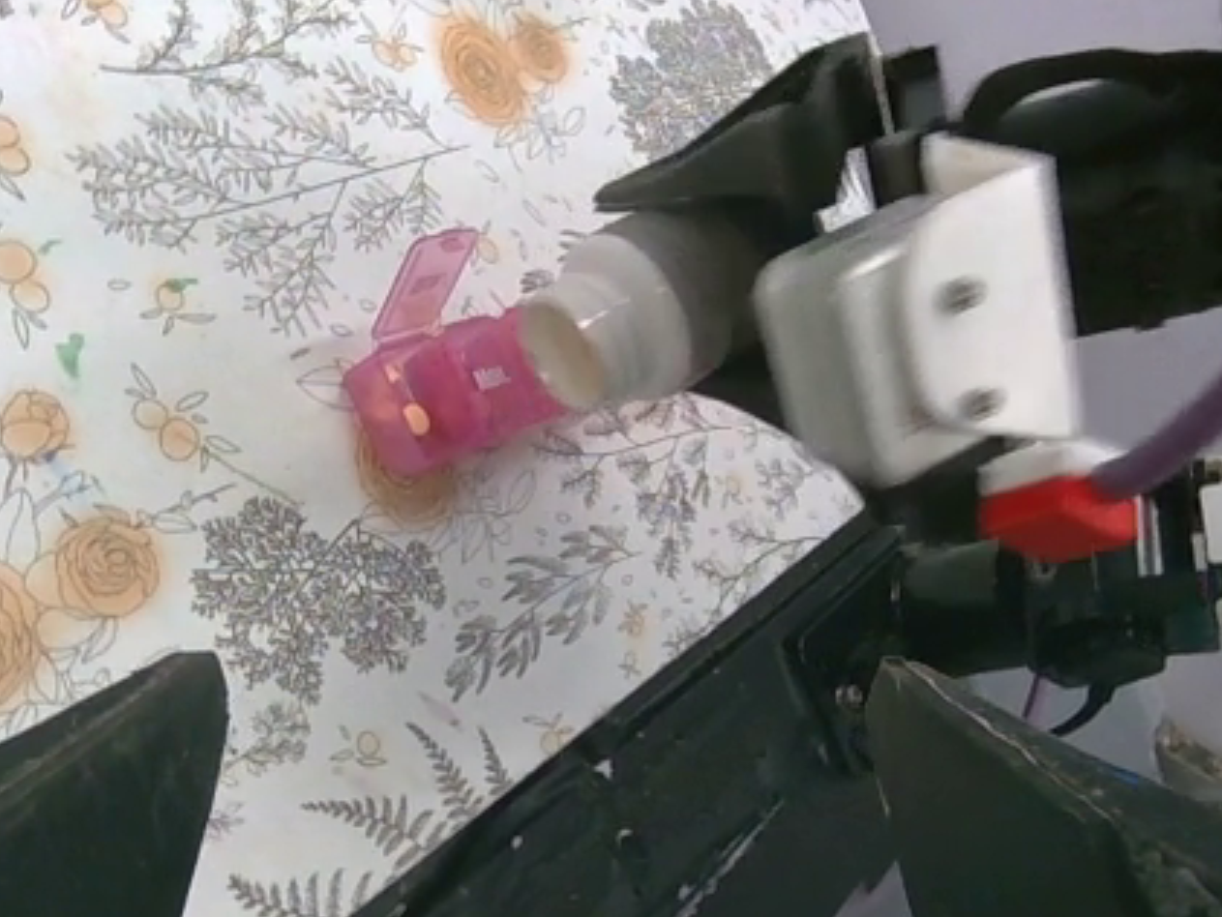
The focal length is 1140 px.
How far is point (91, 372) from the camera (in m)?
0.299
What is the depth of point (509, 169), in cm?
43.2
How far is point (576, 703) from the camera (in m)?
0.395
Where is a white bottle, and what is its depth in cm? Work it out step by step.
Pixel: (648, 306)
Edge pixels: (543, 383), (747, 230)
Span in the image = √((747 − 543)² + (383 − 230)²) = 255 px
Real span ≈ 6.9 cm
Distance from the camera = focal length × real span / span in the image = 1140 × 6.9 / 255 = 30.8 cm
